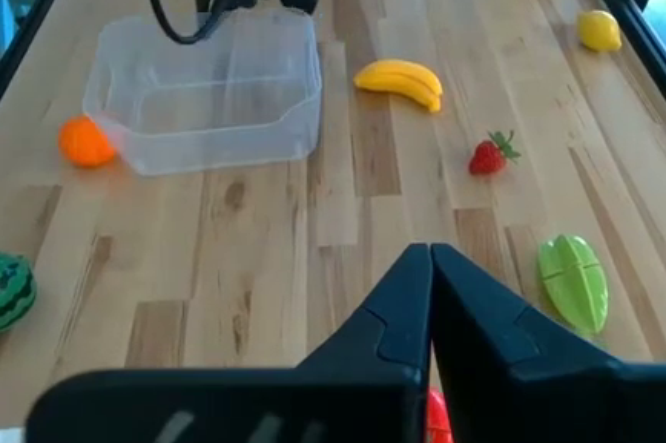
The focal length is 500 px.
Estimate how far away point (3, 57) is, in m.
0.537
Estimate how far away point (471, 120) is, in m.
0.530
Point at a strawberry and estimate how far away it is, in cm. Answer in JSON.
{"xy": [494, 149], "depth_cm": 47.6}
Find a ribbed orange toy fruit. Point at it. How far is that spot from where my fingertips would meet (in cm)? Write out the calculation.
Where the fingertips would meet: pixel (431, 265), depth ≈ 10.9 cm
Ribbed orange toy fruit: pixel (82, 141), depth ≈ 43.8 cm
Forward = object depth - fingertip depth = 43.8 - 10.9 = 32.9 cm
Right of the fingertips ≈ -27.7 cm
Down from the fingertips ≈ -5.3 cm
Total distance = sqrt(forward^2 + right^2 + down^2) = sqrt(32.9^2 + (-27.7)^2 + (-5.3)^2) = 43.3 cm
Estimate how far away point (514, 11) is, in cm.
65.7
